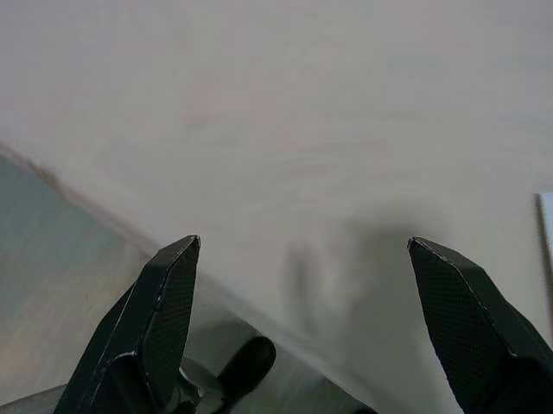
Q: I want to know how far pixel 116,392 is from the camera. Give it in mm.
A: 63 millimeters
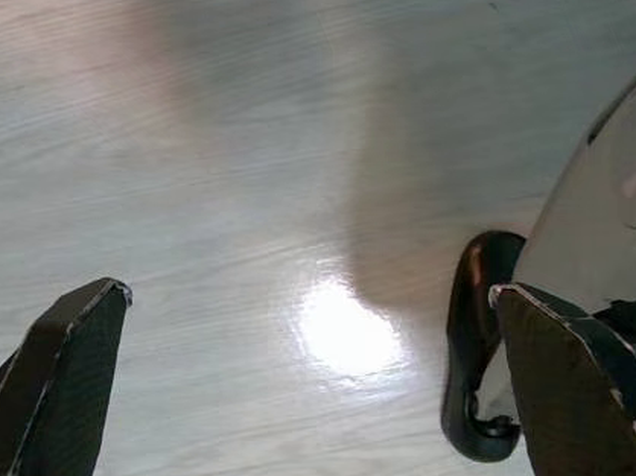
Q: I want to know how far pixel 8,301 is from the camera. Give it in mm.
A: 538 millimeters
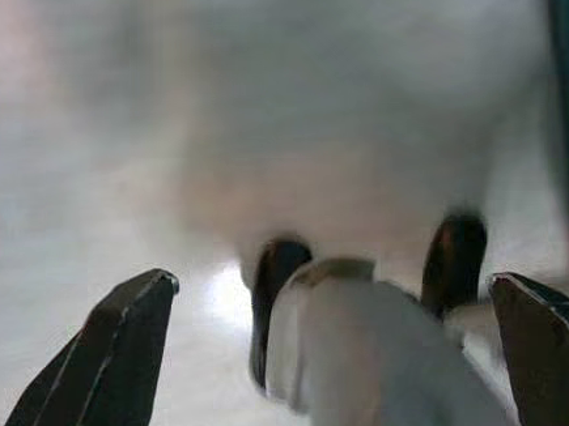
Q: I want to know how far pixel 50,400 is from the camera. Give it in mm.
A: 72 millimeters
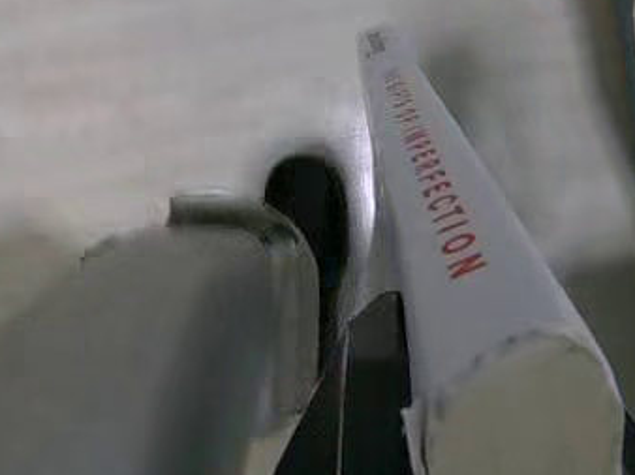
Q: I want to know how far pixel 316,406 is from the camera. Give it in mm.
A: 78 millimeters
